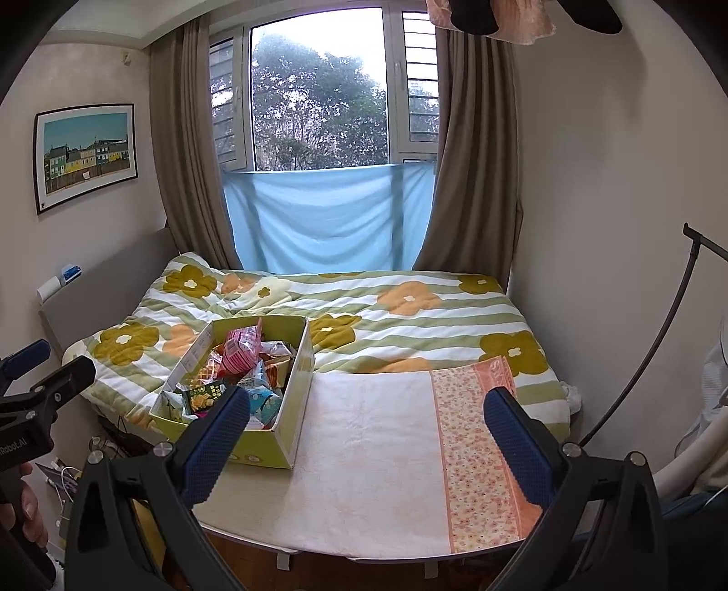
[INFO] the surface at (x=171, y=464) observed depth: 61 mm
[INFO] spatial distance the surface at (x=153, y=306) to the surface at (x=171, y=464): 1368 mm
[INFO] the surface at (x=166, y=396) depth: 404 mm
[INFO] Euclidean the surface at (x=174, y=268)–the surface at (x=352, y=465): 1444 mm
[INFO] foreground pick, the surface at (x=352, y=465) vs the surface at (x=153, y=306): the surface at (x=352, y=465)
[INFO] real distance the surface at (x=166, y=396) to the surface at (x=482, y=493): 574 mm
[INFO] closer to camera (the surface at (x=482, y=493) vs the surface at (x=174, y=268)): the surface at (x=482, y=493)
